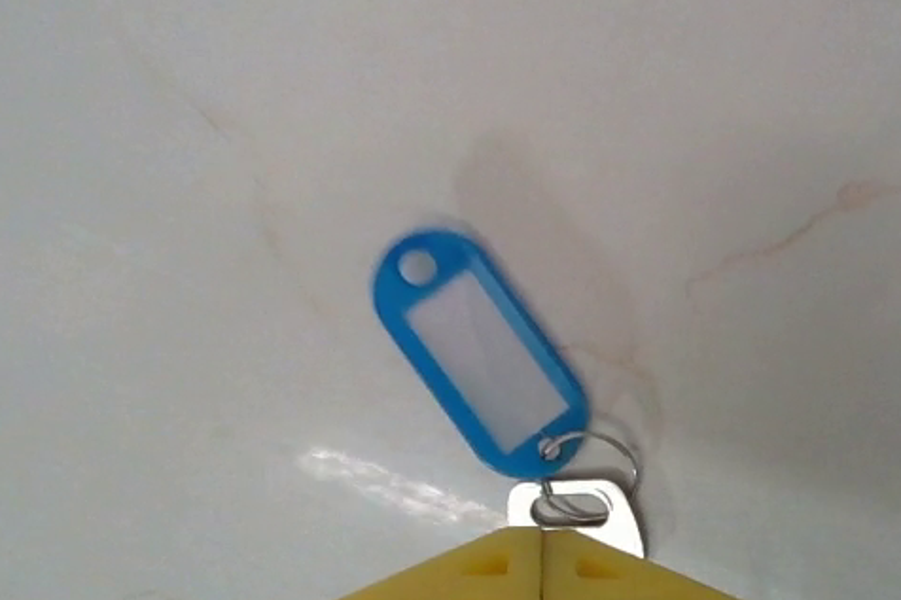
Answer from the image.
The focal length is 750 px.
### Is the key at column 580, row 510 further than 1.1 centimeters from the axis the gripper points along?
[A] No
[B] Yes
[B] Yes

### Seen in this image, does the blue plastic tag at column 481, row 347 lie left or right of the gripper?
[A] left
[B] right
[A] left

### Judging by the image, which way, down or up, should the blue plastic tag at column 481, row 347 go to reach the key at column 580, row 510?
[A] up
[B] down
[B] down

